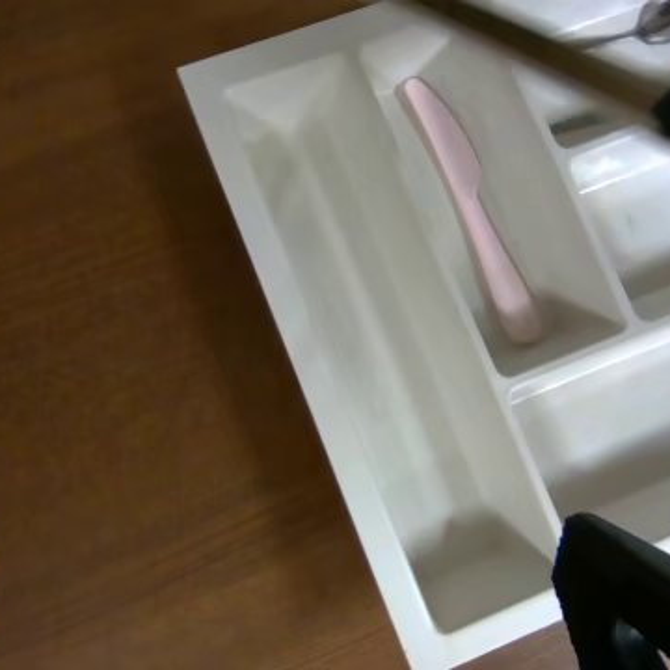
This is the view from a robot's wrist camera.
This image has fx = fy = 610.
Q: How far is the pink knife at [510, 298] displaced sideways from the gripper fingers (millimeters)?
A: right by 139 millimeters
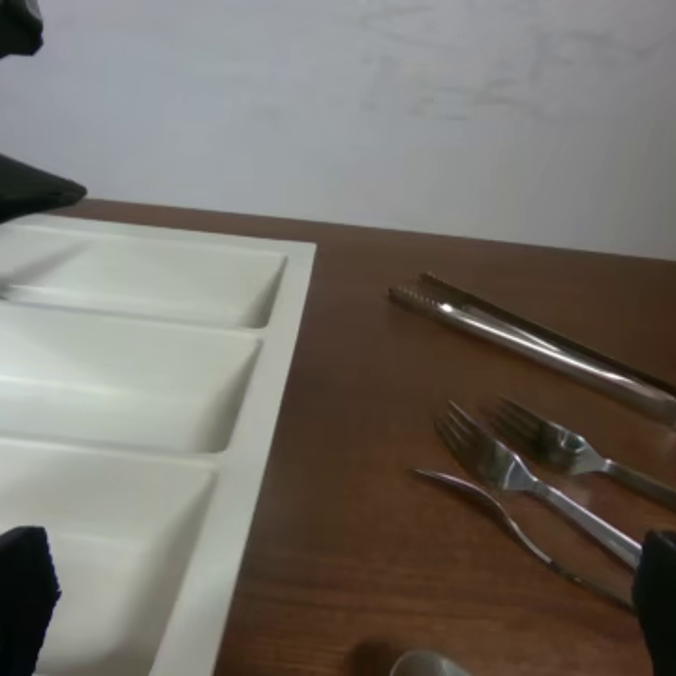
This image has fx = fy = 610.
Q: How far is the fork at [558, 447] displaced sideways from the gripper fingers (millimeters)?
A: right by 122 millimeters
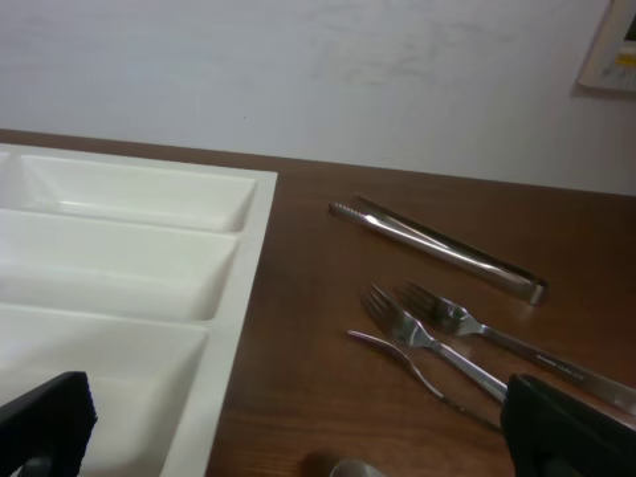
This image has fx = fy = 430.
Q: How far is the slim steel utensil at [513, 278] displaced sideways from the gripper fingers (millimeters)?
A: right by 200 millimeters
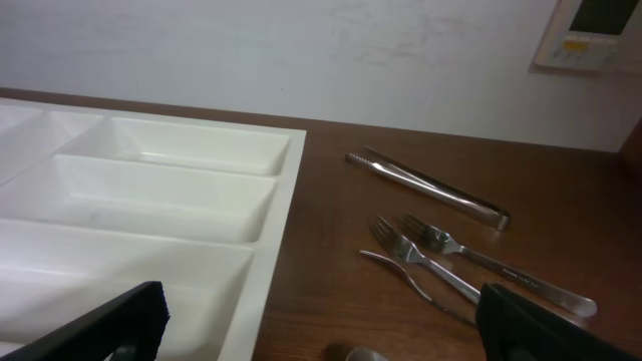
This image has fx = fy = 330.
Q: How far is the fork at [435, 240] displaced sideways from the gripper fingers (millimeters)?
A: right by 123 millimeters
